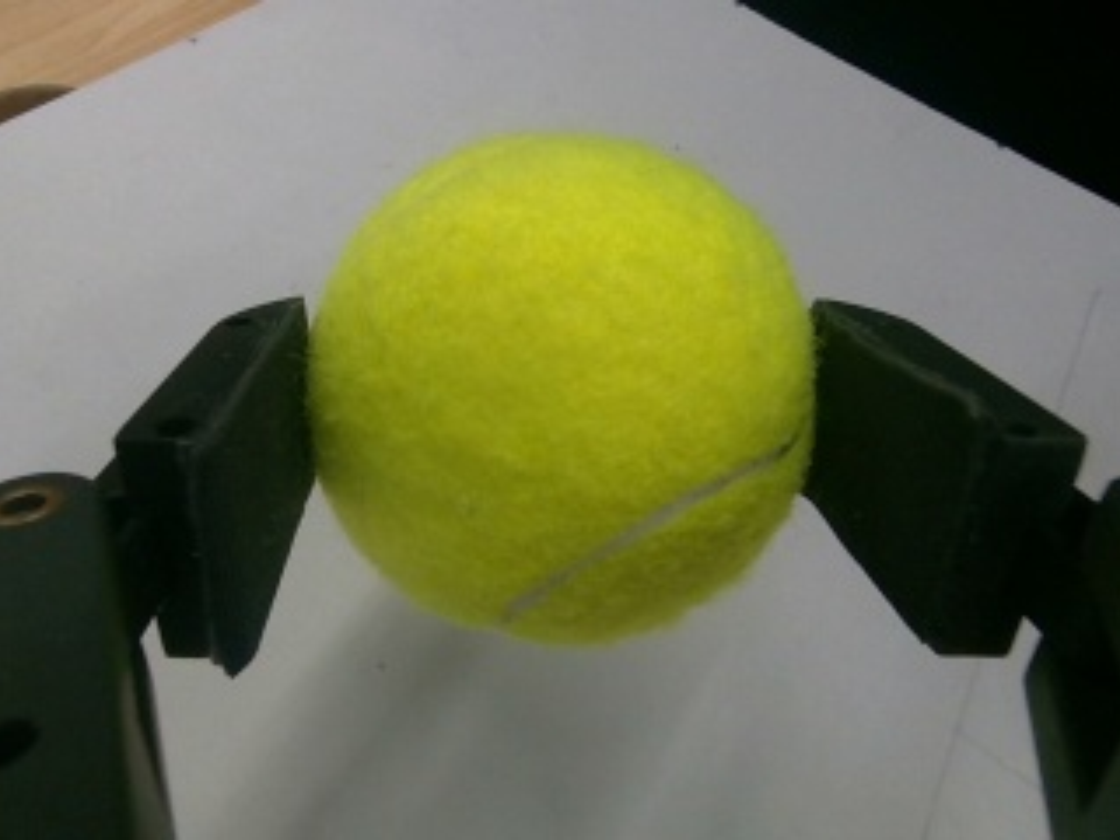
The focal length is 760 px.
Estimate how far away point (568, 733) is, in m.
0.157
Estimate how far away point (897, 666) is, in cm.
17.9
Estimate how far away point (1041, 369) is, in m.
0.245
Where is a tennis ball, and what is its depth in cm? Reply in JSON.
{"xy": [561, 369], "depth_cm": 8.8}
